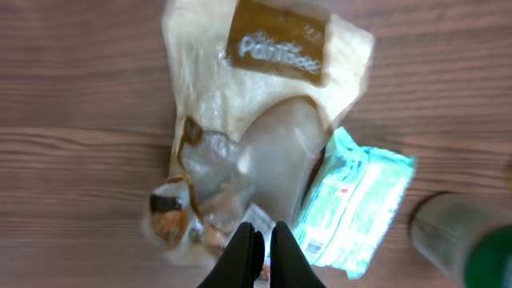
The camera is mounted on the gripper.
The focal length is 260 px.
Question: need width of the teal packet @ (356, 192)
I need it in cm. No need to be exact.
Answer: 8

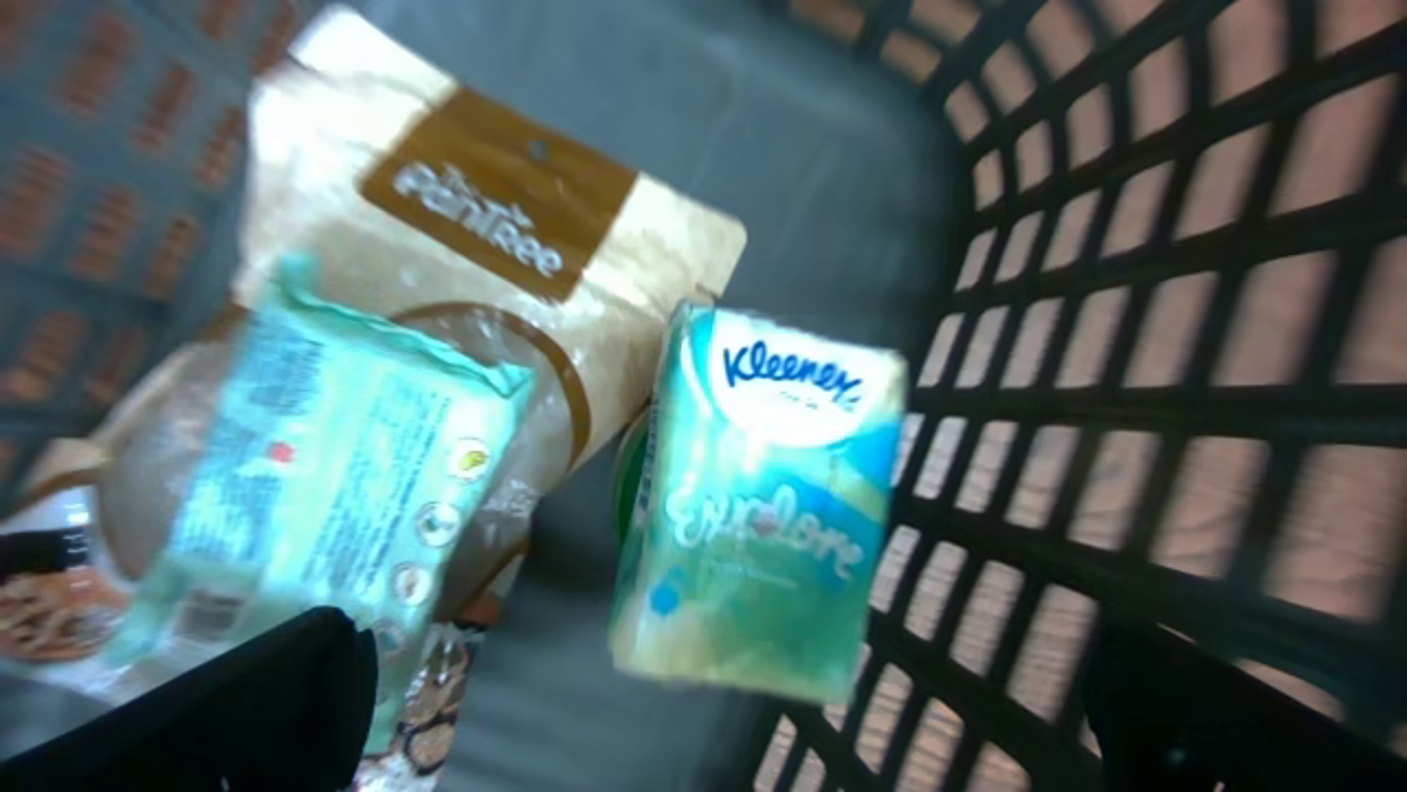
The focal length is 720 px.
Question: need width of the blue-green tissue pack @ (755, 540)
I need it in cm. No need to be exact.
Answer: 5

